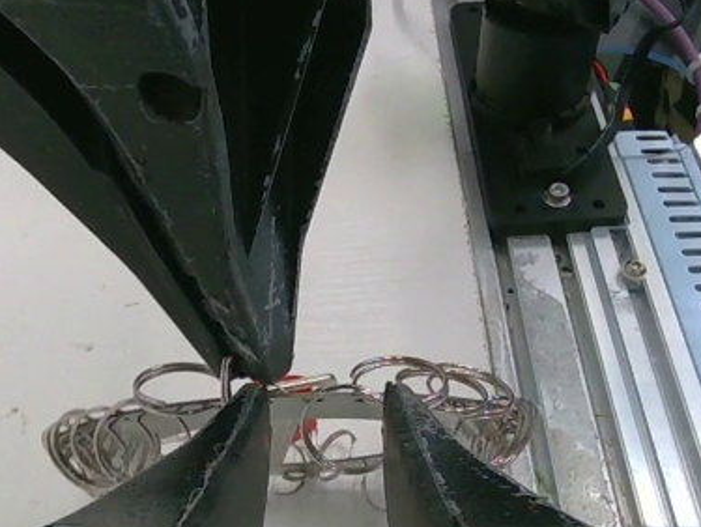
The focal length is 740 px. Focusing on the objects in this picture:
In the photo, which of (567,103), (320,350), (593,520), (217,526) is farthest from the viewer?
(567,103)

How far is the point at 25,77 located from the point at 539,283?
0.301m

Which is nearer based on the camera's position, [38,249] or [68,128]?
[68,128]

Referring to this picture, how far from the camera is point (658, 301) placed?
0.348 m

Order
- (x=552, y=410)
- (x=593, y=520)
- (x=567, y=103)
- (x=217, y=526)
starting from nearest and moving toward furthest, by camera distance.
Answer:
(x=217, y=526) < (x=593, y=520) < (x=552, y=410) < (x=567, y=103)

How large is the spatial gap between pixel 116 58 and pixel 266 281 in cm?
6.2

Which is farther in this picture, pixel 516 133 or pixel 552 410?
pixel 516 133

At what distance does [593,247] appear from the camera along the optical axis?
37.2cm

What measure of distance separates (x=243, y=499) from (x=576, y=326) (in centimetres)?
26.9

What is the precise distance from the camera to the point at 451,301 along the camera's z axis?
352mm

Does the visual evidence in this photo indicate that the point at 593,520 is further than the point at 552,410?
No

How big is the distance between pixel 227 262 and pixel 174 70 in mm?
40

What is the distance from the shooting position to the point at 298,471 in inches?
11.60

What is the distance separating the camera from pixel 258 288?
5.38 inches

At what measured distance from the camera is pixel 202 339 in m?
0.140

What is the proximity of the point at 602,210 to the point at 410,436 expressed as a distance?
0.297 meters

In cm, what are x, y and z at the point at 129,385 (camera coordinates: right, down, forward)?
(-10.0, 5.6, 32.7)

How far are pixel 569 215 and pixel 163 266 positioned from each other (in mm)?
291

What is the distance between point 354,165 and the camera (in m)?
0.413

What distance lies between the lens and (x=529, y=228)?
14.84 inches

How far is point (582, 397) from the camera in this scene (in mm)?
319

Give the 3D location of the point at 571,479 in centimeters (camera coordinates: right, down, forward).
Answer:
(9.0, 8.8, 29.5)

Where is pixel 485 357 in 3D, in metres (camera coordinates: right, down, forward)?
(0.061, 0.043, 0.331)
